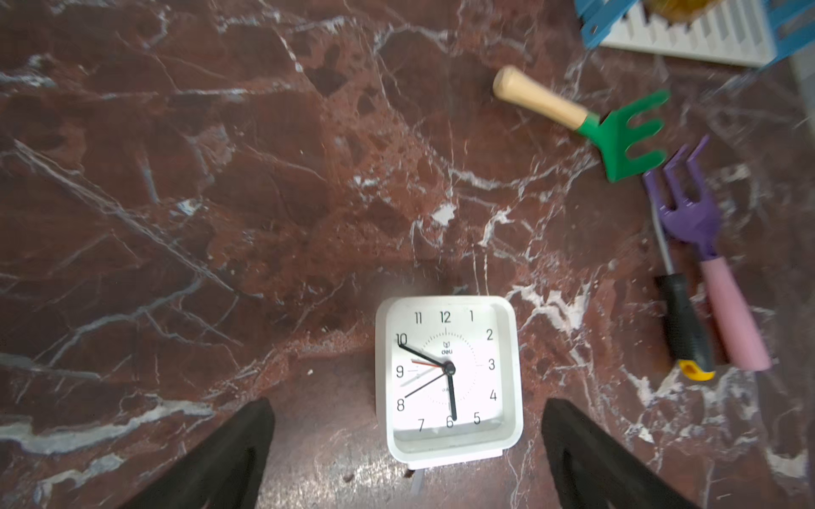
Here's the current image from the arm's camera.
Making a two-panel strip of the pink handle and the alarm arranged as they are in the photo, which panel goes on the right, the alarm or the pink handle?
The pink handle

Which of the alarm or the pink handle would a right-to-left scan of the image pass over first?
The pink handle

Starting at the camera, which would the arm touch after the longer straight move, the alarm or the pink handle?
The pink handle

